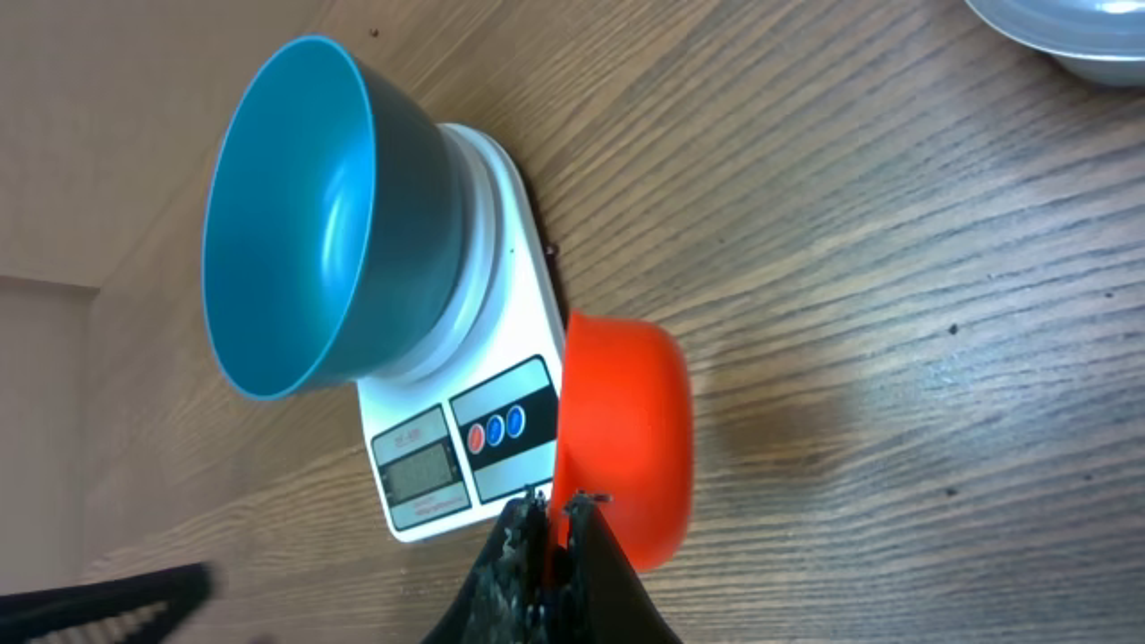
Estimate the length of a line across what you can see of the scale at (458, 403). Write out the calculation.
Physical span ≈ 20.8 cm
Edge pixels: (448, 530), (479, 132)
Span in pixels = √((479 - 448)² + (530 - 132)²) = 399 px
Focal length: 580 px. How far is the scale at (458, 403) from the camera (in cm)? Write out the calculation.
Distance from the camera = focal length × physical span / span in pixels = 580 × 20.8 / 399 = 30.2 cm
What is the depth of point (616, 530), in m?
0.12
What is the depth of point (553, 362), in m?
0.26
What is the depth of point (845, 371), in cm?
20.5
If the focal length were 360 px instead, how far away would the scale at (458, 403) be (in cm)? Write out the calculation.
Distance from the camera = focal length × physical span / span in pixels = 360 × 20.8 / 399 = 18.8 cm
